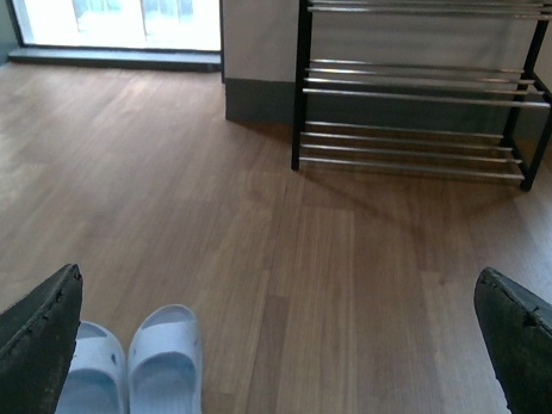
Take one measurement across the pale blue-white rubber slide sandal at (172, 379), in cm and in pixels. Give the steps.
Actual size ≈ 9.1 cm
Opposite edges: (129, 379), (200, 379)
Apparent size = 200 − 129 = 71 px
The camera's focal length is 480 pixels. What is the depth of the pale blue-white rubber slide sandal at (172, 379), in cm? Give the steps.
Depth = focal length × actual size / apparent size = 480 × 9.1 / 71 = 61.5 cm
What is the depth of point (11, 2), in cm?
171.0
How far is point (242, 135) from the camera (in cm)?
120.8
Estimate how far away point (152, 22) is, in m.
1.765
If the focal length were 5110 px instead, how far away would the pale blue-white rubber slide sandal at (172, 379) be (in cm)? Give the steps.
Depth = focal length × actual size / apparent size = 5110 × 9.1 / 71 = 654.9 cm
